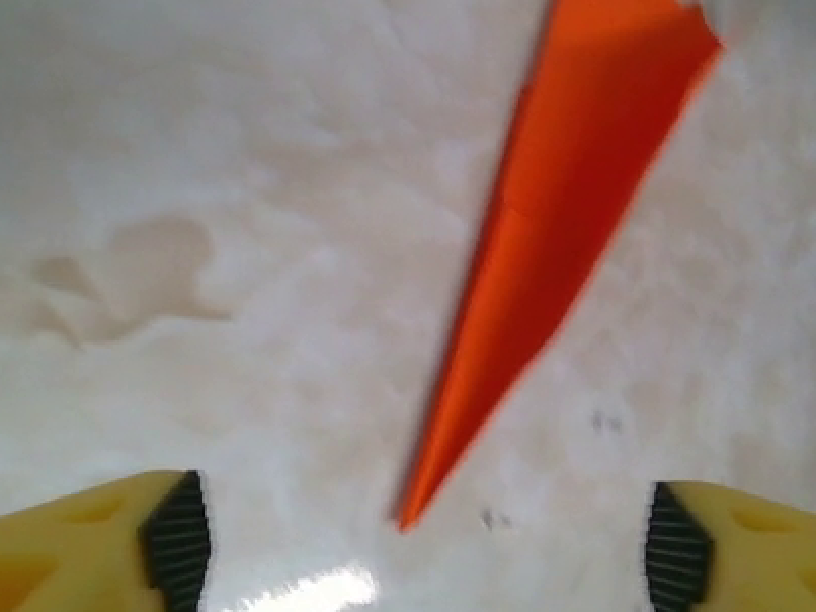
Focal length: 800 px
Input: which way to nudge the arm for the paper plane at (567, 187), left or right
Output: Confirmed: right.
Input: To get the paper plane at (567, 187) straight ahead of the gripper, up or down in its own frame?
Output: Go down.
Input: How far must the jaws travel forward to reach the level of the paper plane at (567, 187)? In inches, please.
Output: Something like 6.5 in.
